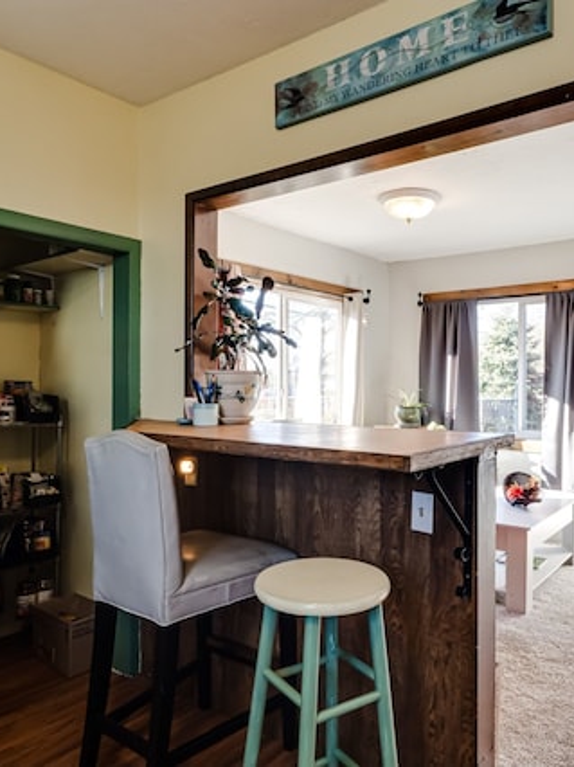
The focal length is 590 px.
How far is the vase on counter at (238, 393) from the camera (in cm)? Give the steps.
Edge pixels: (207, 377), (263, 377)
Physical span ~ 21.7 cm
Span in the image = 263 - 207 = 56 px
Depth = focal length * physical span / span in the image = 590 * 21.7 / 56 = 228.6 cm
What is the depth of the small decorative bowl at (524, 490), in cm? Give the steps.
Edge pixels: (503, 488), (541, 488)
Physical span ~ 25.2 cm
Span in the image = 541 - 503 = 38 px
Depth = focal length * physical span / span in the image = 590 * 25.2 / 38 = 391.3 cm
